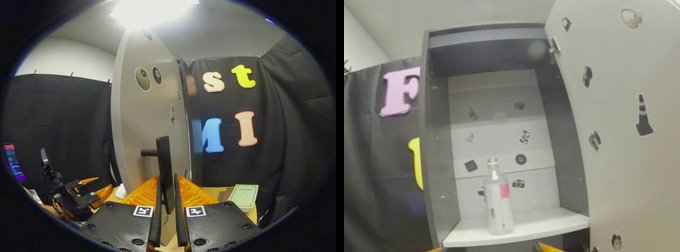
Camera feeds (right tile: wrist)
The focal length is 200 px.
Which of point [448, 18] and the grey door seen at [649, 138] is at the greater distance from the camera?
point [448, 18]
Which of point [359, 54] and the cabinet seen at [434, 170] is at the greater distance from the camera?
point [359, 54]
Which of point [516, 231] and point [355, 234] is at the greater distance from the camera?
point [355, 234]
